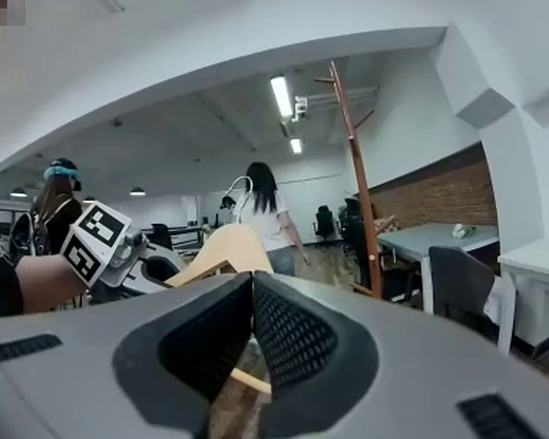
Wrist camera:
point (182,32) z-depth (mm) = 1164
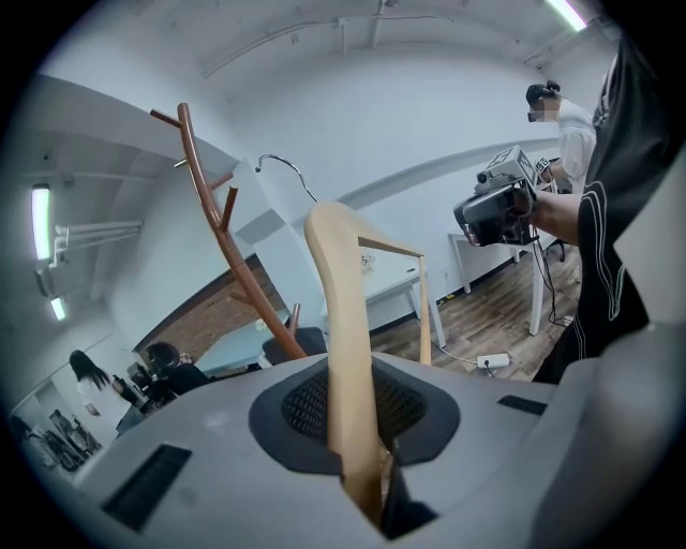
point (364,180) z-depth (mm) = 1295
